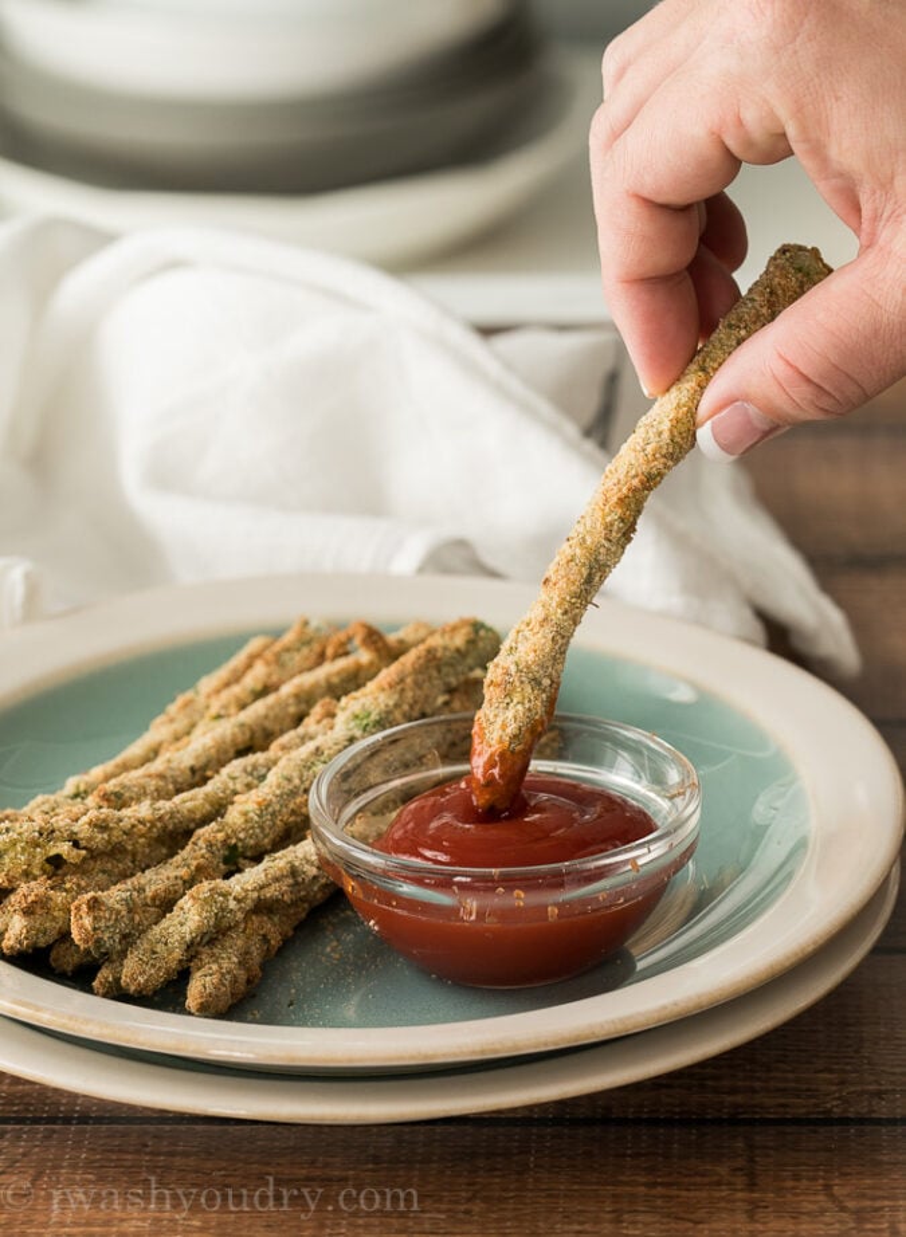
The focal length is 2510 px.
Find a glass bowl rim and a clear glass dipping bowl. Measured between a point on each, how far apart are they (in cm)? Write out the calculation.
Glass bowl rim: at (585, 866), depth ≈ 48.6 cm
Clear glass dipping bowl: at (504, 899), depth ≈ 48.2 cm
Offset in the image plane ≈ 1.7 cm
Depth offset = 48.6 - 48.2 = 0.4 cm
Straight-line distance = sqrt(offset in the image plane^2 + depth offset^2) = sqrt(1.7^2 + 0.4^2) = 1.7 cm
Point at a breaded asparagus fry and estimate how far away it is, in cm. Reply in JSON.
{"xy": [608, 540], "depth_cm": 51.5}
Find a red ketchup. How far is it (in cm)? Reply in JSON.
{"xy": [502, 902], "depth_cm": 48.2}
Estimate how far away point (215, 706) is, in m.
0.594
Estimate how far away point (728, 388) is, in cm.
51.5
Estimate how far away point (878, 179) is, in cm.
48.7
